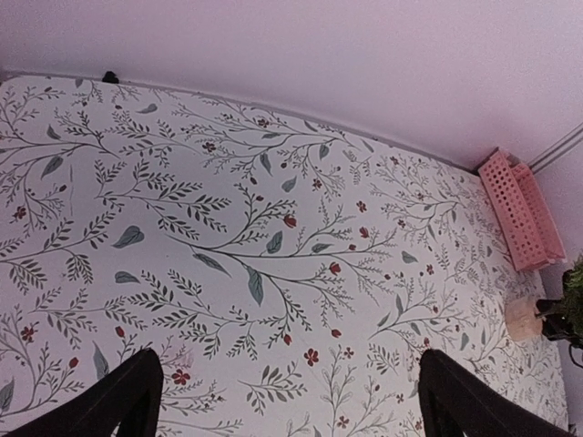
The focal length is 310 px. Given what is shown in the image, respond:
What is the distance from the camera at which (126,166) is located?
29.3 centimetres

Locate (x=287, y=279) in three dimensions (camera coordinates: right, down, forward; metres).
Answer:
(-0.001, 0.067, 0.316)

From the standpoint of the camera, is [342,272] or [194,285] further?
[342,272]

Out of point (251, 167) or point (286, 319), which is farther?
point (251, 167)

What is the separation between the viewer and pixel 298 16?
0.32 meters

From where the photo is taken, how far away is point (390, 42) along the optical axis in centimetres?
36.4

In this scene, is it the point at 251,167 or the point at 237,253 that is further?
the point at 251,167

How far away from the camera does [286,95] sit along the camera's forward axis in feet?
1.43

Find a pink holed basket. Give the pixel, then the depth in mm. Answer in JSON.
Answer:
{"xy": [519, 209], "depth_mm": 554}

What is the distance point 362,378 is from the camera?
29.6 centimetres

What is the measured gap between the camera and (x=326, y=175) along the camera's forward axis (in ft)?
1.35

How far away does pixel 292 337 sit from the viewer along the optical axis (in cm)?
28.9

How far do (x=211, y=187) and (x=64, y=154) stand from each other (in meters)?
0.17

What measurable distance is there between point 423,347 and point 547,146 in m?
0.69

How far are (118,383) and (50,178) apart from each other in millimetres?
273

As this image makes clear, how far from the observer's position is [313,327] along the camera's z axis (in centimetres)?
30.2

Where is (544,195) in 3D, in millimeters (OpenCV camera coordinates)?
(716, -54, 667)
